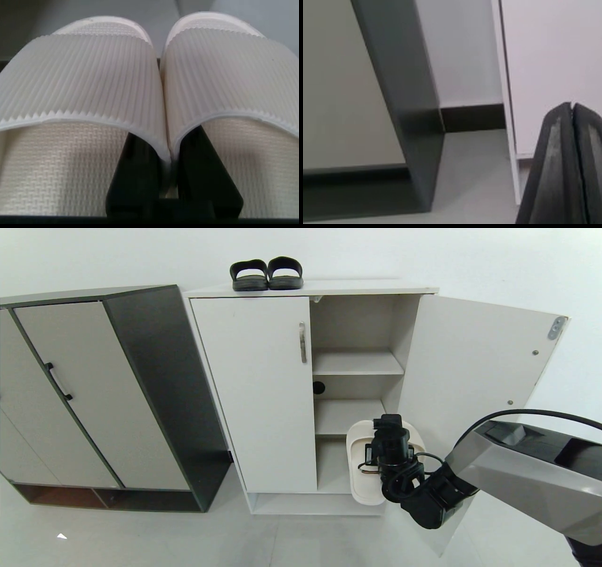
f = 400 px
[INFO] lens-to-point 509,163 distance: 826 mm
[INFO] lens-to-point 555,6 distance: 506 mm
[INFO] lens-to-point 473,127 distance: 925 mm
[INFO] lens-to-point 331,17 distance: 547 mm
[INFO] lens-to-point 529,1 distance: 507 mm
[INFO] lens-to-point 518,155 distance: 660 mm
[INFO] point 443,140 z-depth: 915 mm
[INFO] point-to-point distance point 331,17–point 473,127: 452 mm
